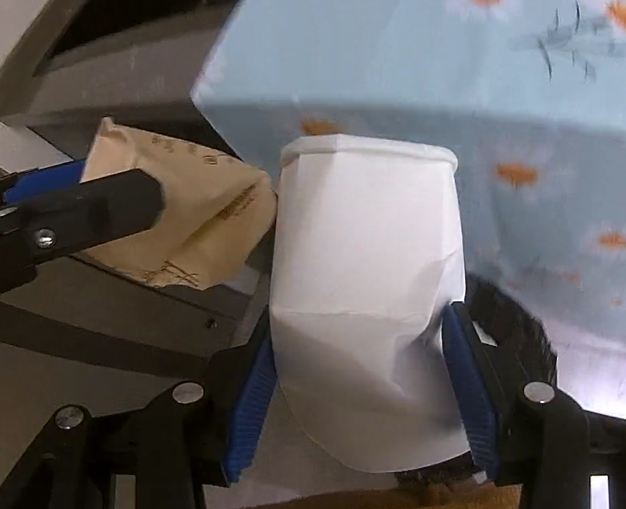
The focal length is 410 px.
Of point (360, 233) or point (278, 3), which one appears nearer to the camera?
point (360, 233)

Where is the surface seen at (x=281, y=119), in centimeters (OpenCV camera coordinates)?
(-1.8, -7.2, 21.1)

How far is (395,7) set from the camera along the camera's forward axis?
0.609 feet

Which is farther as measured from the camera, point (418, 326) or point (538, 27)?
point (538, 27)

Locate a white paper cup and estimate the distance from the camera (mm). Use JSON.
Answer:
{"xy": [364, 278], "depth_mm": 101}

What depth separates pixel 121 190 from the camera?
11.2cm

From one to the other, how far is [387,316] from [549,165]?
119 mm

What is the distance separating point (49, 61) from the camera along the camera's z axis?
0.432m

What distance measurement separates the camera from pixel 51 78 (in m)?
0.393

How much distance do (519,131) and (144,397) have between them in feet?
3.241

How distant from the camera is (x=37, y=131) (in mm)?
522

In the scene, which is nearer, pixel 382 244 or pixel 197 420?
pixel 197 420

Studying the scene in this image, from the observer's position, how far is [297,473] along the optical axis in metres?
0.974

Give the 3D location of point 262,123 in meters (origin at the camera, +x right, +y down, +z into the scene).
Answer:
(-0.029, -0.072, 0.222)

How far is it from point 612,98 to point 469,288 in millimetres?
334

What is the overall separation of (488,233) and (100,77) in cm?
35.0

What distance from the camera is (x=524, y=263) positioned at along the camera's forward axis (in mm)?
299

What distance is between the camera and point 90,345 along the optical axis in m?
0.751
